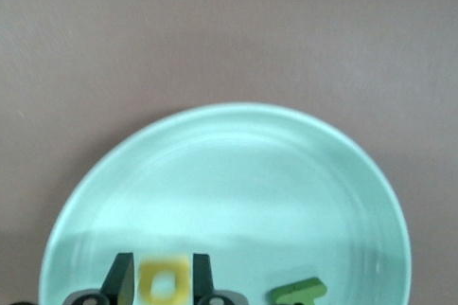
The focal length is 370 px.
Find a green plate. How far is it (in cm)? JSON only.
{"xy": [258, 187], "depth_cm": 20.7}
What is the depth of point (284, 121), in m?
0.189
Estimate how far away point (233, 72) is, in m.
0.202
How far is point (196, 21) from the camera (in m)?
0.196
